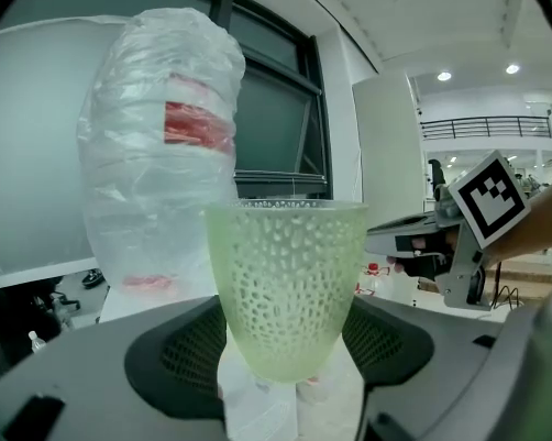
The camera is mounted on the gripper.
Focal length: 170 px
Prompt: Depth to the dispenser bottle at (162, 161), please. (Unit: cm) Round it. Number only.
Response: 16

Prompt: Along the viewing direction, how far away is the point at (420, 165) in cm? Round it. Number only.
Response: 79

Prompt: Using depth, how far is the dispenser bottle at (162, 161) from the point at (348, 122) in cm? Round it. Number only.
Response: 135

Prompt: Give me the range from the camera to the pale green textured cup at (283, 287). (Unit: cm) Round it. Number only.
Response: 6

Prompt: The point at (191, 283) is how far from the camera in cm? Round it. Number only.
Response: 19

